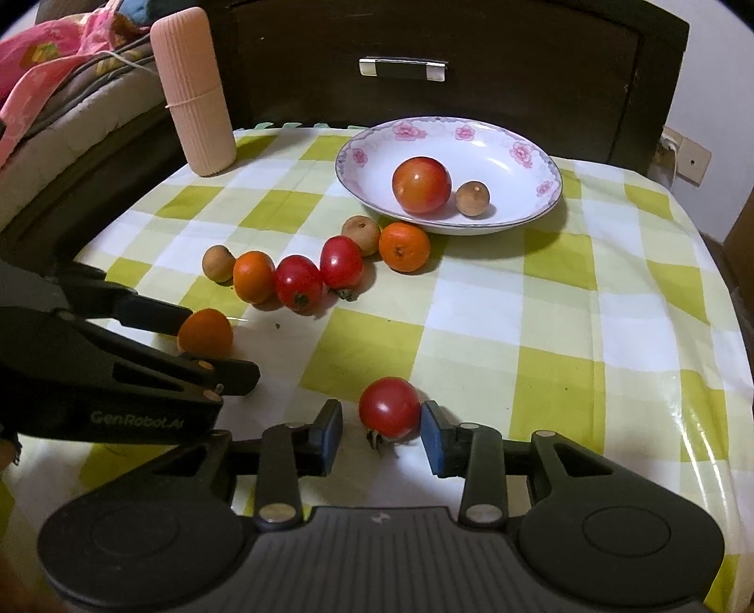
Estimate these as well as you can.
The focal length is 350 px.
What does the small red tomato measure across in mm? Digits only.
27
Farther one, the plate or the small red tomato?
plate
